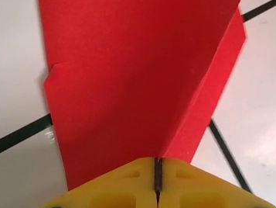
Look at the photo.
In the wrist camera image, what side-to-side and up-down translation aligns the tool tip with the paper @ (140, 6)?
1) left by 7 mm, up by 36 mm 2) left by 7 mm, down by 36 mm
Answer:
1
Along the direction of approach, how far does the paper @ (140, 6) lie ahead of the tips?
1) 123 mm 2) 56 mm 3) 593 mm 4) 270 mm
Answer:
2
